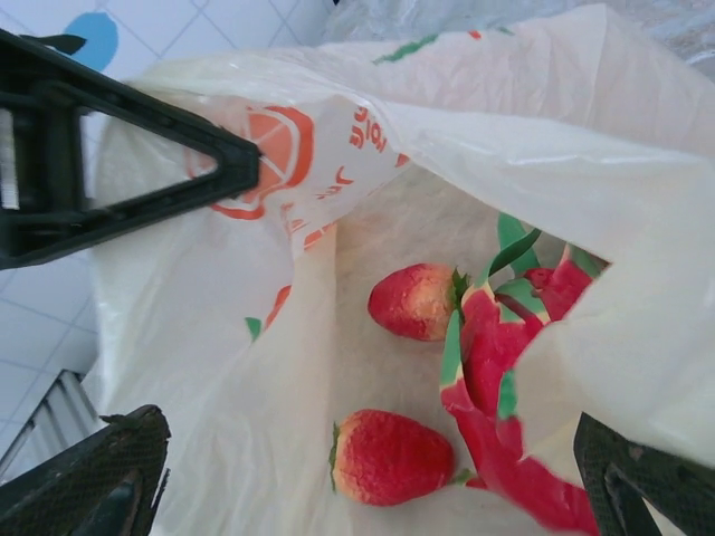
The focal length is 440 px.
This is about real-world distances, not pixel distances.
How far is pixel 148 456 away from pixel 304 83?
4.90 inches

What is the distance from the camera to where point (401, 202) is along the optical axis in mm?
383

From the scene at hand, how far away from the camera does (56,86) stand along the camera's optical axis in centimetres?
12.1

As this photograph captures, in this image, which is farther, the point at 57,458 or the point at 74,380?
the point at 74,380

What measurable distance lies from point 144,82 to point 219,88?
2.3cm

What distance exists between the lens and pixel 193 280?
15.9cm

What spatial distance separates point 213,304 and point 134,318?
0.097ft

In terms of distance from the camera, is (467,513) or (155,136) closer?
(155,136)

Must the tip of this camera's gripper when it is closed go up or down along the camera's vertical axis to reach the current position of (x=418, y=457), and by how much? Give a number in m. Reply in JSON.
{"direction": "down", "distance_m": 0.071}

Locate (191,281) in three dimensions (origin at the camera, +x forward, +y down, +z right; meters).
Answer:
(0.158, 0.005, -0.062)

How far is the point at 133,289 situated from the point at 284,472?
0.707ft

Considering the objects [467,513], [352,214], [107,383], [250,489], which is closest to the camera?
[107,383]

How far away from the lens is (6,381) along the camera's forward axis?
0.530 meters

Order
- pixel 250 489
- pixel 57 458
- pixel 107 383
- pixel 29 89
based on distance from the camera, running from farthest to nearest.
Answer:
pixel 250 489 > pixel 107 383 > pixel 29 89 > pixel 57 458

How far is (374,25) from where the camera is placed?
55.1cm

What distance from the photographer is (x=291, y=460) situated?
0.311m

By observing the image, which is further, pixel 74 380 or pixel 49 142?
pixel 74 380

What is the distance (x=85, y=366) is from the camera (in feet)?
1.932

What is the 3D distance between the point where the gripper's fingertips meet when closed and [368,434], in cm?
16.9

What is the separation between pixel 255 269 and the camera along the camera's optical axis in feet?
0.566

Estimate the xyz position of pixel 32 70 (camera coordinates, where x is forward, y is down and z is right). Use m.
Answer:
(0.118, -0.054, -0.089)

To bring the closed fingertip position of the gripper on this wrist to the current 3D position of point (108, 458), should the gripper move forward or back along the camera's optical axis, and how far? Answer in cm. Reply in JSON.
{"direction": "back", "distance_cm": 2.0}

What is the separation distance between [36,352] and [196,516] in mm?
373

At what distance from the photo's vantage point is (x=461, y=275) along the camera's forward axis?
0.316 metres

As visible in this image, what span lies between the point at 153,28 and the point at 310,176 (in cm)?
49.8

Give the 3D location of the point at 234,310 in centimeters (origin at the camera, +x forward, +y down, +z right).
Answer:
(17.3, 1.7, -5.1)

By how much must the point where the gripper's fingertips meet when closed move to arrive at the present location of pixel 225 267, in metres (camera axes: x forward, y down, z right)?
(0.071, -0.035, -0.054)
